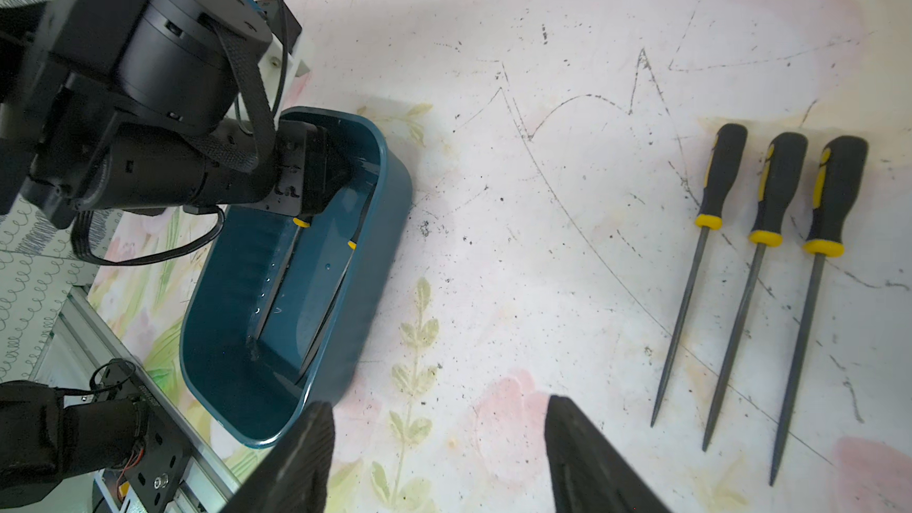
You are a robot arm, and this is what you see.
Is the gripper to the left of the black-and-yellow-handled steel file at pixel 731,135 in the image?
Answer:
yes
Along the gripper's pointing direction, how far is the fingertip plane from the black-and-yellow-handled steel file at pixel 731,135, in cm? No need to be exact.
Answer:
About 15 centimetres.
